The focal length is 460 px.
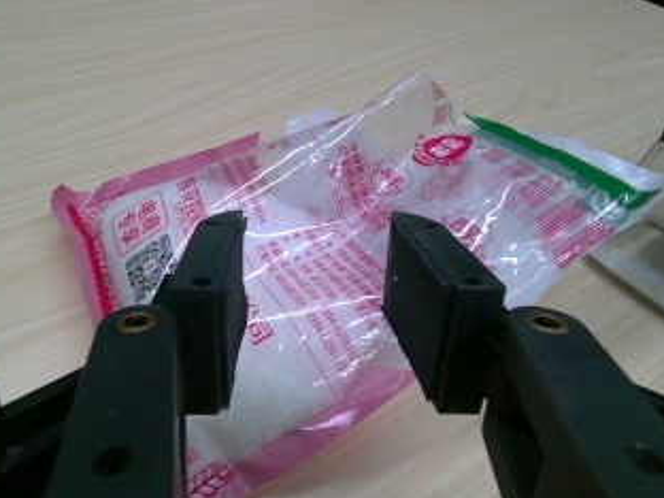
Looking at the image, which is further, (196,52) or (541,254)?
(196,52)

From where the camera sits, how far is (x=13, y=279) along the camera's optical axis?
0.19 meters

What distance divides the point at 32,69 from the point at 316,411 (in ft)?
1.00

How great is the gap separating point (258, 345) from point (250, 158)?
7.8 centimetres

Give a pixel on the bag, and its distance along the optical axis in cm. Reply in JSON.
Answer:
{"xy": [337, 228], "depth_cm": 18.7}

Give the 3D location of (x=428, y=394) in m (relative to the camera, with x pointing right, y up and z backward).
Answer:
(0.017, -0.027, -0.087)

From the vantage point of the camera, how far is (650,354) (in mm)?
216

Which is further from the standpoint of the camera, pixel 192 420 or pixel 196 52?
pixel 196 52

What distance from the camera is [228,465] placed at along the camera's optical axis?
143 mm

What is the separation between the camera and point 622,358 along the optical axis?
0.21 meters

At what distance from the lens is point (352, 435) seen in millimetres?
170

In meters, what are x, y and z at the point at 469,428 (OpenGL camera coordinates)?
(0.051, -0.068, -0.179)

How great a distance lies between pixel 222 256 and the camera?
0.288 feet

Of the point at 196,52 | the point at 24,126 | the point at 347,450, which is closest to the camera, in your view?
the point at 347,450

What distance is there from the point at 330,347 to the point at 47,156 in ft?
0.66

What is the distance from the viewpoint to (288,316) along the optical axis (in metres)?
0.16

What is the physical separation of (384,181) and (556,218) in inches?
2.66

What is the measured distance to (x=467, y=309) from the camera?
7.9cm
